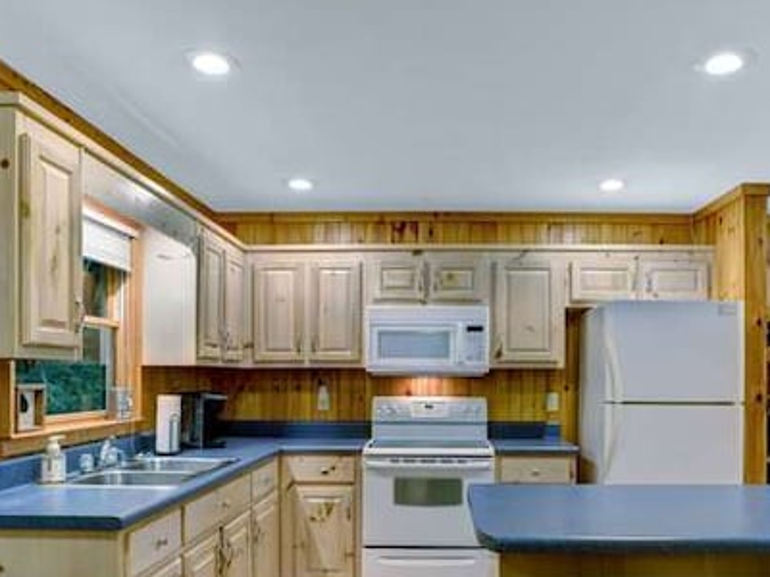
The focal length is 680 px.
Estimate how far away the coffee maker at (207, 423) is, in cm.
392.1
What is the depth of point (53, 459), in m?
2.580
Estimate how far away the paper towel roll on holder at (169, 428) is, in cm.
355.7
